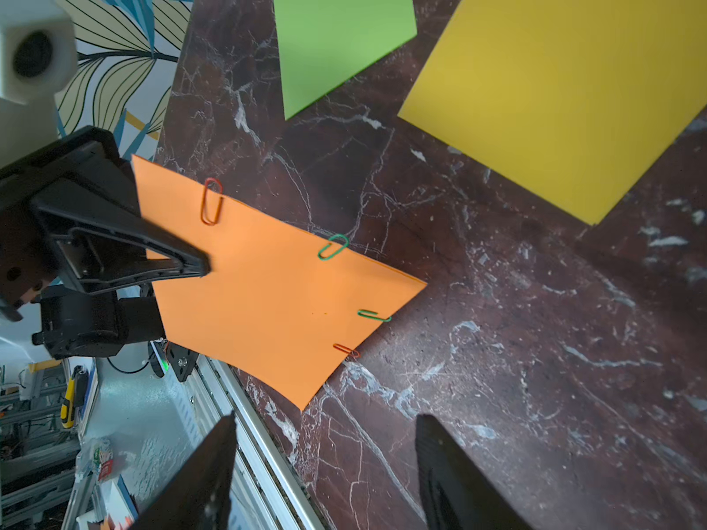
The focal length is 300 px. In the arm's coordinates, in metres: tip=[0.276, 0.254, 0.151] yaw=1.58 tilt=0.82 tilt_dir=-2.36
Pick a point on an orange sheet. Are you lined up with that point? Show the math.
Orange sheet: at (265, 315)
Going straight down, the gripper lands at: (448, 354)
Offset right in the picture ≈ -0.099 m
Offset up in the picture ≈ 0.026 m
Picture right, in the arm's axes = (cos(yaw), sin(yaw)) = (cos(1.58), sin(1.58)) = (-0.009, 1.000)
Picture up, in the arm's axes = (-sin(yaw), cos(yaw)) = (-1.000, -0.009)
Move = offset right × picture right + offset up × picture up = -0.099 × (-0.009, 1.000) + 0.026 × (-1.000, -0.009) = (-0.025, -0.099) m
Goal = tip + move = (0.276, 0.254) + (-0.025, -0.099) = (0.251, 0.155) m
Distance to move = √((-0.025)² + (-0.099)²) = 0.102 m
Lined up (within 0.02 m)? 0.102 ≥ 0.02, so no
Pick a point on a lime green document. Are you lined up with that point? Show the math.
Lime green document: at (336, 35)
Going straight down, the gripper lands at: (448, 354)
Offset right in the picture ≈ -0.091 m
Offset up in the picture ≈ 0.264 m
Picture right, in the arm's axes = (cos(yaw), sin(yaw)) = (cos(1.58), sin(1.58)) = (-0.009, 1.000)
Picture up, in the arm's axes = (-sin(yaw), cos(yaw)) = (-1.000, -0.009)
Move = offset right × picture right + offset up × picture up = -0.091 × (-0.009, 1.000) + 0.264 × (-1.000, -0.009) = (-0.263, -0.093) m
Goal = tip + move = (0.276, 0.254) + (-0.263, -0.093) = (0.013, 0.161) m
Distance to move = √((-0.263)² + (-0.093)²) = 0.279 m
Lined up (within 0.02 m)? 0.279 ≥ 0.02, so no
